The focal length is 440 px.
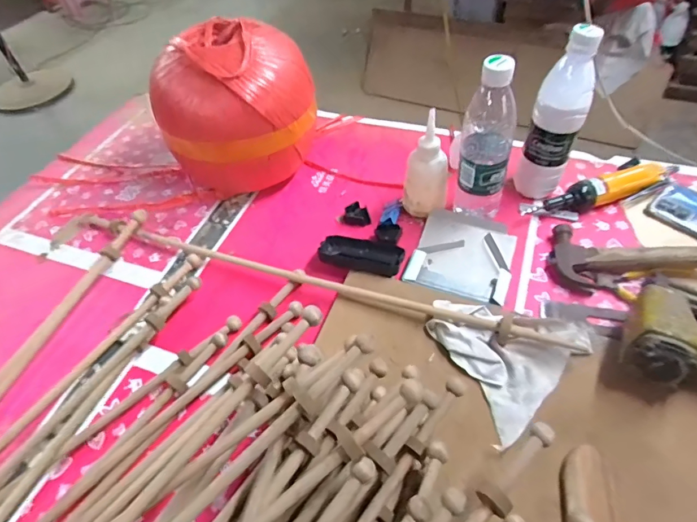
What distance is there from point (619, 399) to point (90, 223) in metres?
0.727

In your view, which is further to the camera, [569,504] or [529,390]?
[529,390]

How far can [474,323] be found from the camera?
0.482 metres

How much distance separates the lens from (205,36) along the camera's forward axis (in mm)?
584

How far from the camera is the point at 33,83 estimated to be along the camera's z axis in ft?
6.555

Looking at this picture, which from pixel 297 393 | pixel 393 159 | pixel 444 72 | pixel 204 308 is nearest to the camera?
pixel 297 393

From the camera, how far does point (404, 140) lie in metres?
0.723

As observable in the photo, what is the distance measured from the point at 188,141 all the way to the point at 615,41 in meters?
1.522

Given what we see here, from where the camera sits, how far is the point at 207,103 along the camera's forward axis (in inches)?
21.71

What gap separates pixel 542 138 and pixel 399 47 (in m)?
1.266

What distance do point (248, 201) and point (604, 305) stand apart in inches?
19.83

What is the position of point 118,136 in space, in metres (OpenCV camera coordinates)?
(-0.417, -0.225, 0.799)

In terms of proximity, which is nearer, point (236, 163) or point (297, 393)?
point (297, 393)

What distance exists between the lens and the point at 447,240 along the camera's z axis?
59.3cm

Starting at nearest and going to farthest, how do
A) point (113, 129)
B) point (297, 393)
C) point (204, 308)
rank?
point (297, 393)
point (204, 308)
point (113, 129)

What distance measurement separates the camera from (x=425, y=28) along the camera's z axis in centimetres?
152.5

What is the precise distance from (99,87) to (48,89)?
0.222 m

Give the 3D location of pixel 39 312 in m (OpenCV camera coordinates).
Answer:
(-0.405, 0.067, 0.581)

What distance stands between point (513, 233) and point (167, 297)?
1.503ft

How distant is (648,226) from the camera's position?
60.2 centimetres

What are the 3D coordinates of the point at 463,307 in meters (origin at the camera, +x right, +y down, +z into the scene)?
(0.132, 0.053, 0.507)

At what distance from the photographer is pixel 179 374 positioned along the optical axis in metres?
0.485

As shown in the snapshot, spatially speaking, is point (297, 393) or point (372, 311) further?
point (372, 311)
